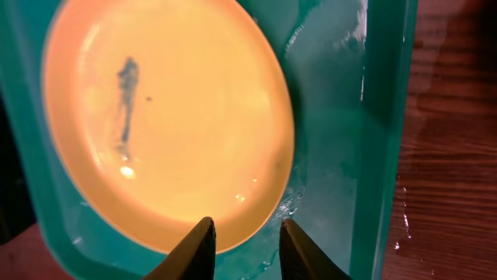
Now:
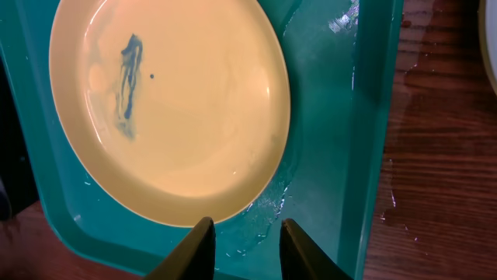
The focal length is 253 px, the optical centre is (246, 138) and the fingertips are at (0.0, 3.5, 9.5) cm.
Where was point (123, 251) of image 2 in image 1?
[124, 275]
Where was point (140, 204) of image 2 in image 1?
[140, 229]
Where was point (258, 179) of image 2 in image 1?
[262, 205]
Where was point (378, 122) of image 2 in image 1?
[390, 148]
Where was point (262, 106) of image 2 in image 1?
[265, 130]
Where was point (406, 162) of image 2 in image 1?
[421, 191]
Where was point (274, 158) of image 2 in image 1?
[278, 184]
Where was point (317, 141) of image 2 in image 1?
[323, 166]
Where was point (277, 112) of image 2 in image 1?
[280, 136]
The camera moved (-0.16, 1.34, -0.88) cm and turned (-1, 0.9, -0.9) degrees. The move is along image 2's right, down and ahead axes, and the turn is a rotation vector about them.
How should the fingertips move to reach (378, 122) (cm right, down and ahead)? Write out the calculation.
Match in image 1: (390, 148)
Lens distortion: small
Without the rotation = (390, 148) rotated by (1, -0.9, 0.9) degrees = (385, 146)
Shift in y = 146 - 122 = 24 px
Pixels from centre = 146 - 138 = 8 px
Depth = (focal length * move down - pixels from centre * move ahead) / shift = (253 * 1.34 - 8 * (-0.88)) / 24 = (339.02 - (-7.04)) / 24 = 346.06 / 24 = 14.4 cm
Right of the camera = (x - centre x) * depth / focal length = (378 - 246) * 14.4 / 253 = 7.5 cm
Down from the camera = (y - centre y) * depth / focal length = (122 - 138) * 14.4 / 253 = -0.9 cm
From the fingertips = (right, down, depth) - fingertips = (7.5, -0.9, 14.4) - (0.0, 3.5, 9.5) = (7.5, -4.4, 4.9) cm
Would the fingertips close on that exact spot? no
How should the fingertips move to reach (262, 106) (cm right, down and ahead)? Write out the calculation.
Match in image 1: (265, 130)
Lens distortion: small
Without the rotation = (265, 130) rotated by (1, -0.9, 0.9) degrees = (261, 126)
Shift in y = 126 - 106 = 20 px
Pixels from centre = 126 - 138 = -12 px
Depth = (focal length * move down - pixels from centre * move ahead) / shift = (253 * 1.34 - (-12) * (-0.88)) / 20 = (339.02 - 10.56) / 20 = 328.46 / 20 = 16.4 cm
Right of the camera = (x - centre x) * depth / focal length = (262 - 246) * 16.4 / 253 = 1.0 cm
Down from the camera = (y - centre y) * depth / focal length = (106 - 138) * 16.4 / 253 = -2.1 cm
From the fingertips = (right, down, depth) - fingertips = (1.0, -2.1, 16.4) - (0.0, 3.5, 9.5) = (1.0, -5.6, 6.9) cm
Would the fingertips close on that exact spot? no
